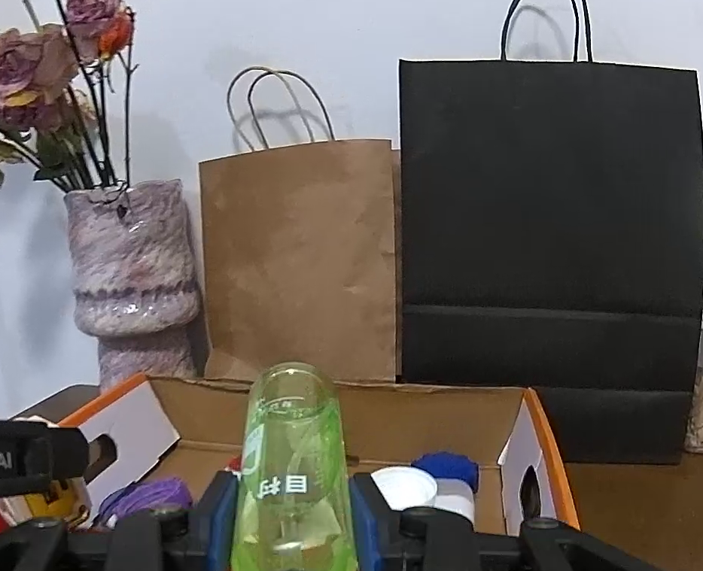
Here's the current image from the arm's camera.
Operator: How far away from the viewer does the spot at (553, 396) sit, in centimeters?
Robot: 43.4 centimeters
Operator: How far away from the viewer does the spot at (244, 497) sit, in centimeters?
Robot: 12.4 centimeters
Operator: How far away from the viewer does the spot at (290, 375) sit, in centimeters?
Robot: 17.0 centimeters
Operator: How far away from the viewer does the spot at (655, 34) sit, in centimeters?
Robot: 46.6 centimeters
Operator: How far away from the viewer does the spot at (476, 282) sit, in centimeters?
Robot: 44.1 centimeters
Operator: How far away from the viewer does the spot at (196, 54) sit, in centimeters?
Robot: 57.6 centimeters
